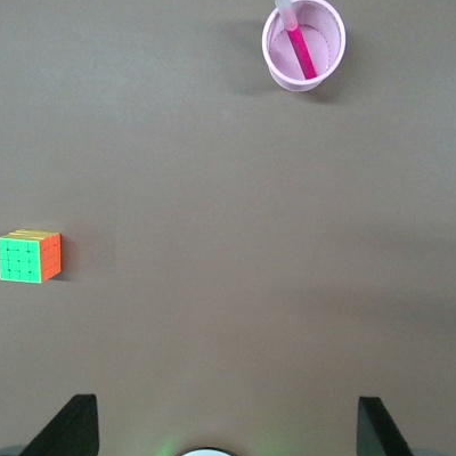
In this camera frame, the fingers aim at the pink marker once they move up.
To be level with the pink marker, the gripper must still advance 12 inches.
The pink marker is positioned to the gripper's right.
